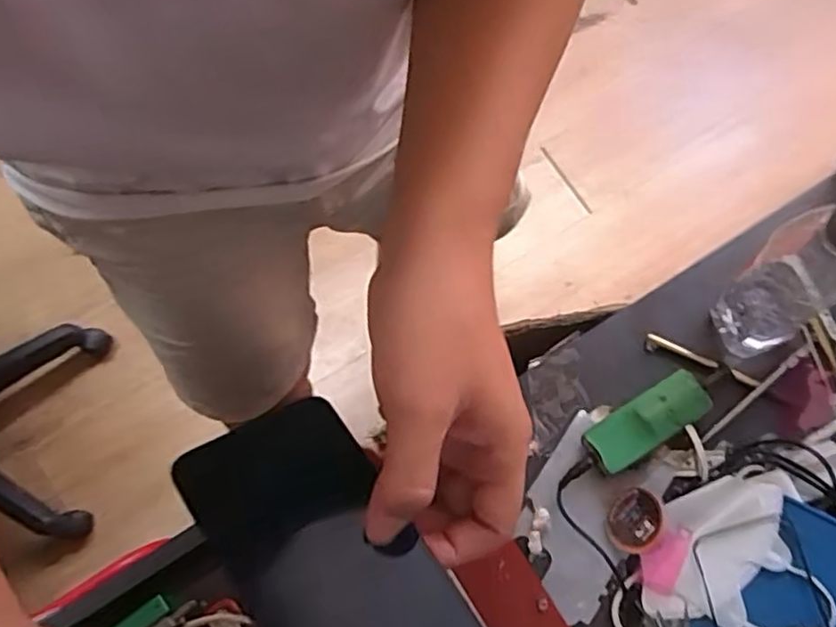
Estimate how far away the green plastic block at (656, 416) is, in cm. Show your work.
Opposite edges: (596, 457), (703, 385)
True size ≈ 10.0 cm
Size in pixels = sqrt((703 - 596)^2 + (457 - 385)^2) = 129 px
Focal length ≈ 680 px
Distance = focal length * true size / size in pixels = 680 * 10.0 / 129 = 52.7 cm
